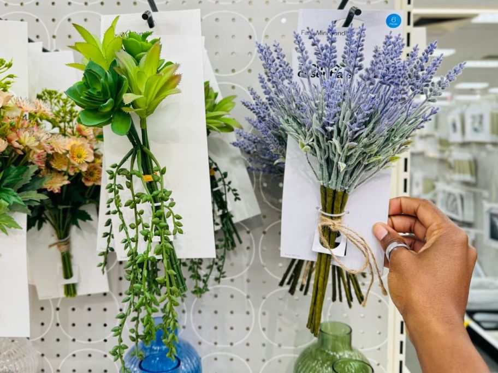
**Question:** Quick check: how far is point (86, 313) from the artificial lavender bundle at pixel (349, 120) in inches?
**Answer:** 15 inches or so.

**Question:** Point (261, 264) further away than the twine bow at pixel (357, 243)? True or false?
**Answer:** true

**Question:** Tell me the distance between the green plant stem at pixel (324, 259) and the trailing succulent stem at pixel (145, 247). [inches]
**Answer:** Straight line: 6 inches.

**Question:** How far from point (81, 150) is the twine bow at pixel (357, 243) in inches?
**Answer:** The distance is about 11 inches.

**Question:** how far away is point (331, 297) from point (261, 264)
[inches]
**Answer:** About 3 inches.

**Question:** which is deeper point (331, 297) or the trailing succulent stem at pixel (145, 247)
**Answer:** Point (331, 297) is the more distant one.

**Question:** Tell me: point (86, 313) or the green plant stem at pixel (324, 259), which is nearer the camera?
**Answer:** Should be the green plant stem at pixel (324, 259).

